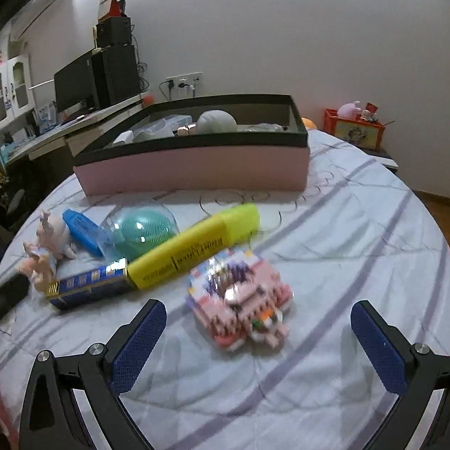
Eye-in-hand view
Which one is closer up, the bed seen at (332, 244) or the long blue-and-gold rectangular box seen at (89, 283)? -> The long blue-and-gold rectangular box, by the look of it.
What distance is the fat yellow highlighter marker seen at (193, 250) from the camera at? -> Depth: 0.143 m.
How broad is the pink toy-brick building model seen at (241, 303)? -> Close to 0.049 m.
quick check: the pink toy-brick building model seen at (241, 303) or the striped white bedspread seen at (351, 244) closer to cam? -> Should be the pink toy-brick building model.
